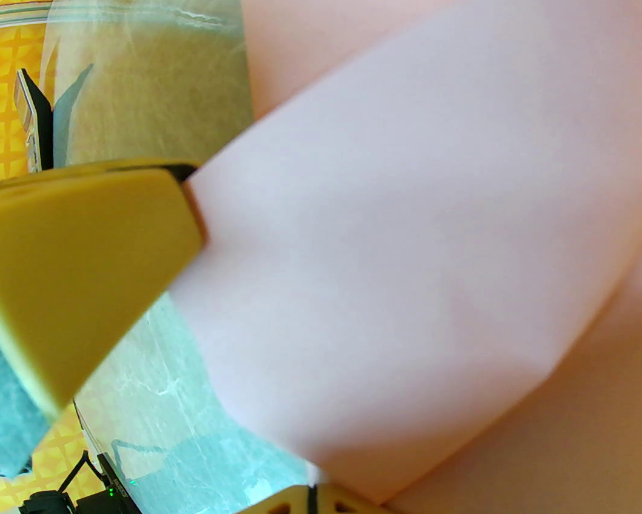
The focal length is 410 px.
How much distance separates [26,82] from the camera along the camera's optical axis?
0.29m

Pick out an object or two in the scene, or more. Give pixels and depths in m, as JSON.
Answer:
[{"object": "sheet", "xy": [427, 244], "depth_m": 0.056}]

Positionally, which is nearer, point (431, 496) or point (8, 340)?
point (8, 340)

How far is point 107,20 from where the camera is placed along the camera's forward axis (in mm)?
167

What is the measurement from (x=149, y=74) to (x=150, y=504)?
32.2cm

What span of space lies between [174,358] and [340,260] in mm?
100

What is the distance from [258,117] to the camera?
0.08 metres

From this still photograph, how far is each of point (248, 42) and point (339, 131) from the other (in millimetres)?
39

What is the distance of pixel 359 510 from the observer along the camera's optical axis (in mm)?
71

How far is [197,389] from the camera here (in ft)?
0.43

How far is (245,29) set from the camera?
8.3cm

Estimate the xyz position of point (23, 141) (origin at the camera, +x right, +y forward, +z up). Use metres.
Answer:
(-0.509, 0.530, 0.214)

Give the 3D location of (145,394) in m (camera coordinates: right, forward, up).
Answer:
(-0.088, 0.183, -0.068)

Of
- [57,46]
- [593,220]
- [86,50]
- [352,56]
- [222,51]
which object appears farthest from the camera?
[57,46]

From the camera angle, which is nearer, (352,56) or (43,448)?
(352,56)

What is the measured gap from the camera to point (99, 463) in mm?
453

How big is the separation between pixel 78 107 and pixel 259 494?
260mm

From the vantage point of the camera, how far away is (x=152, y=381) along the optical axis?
0.17m
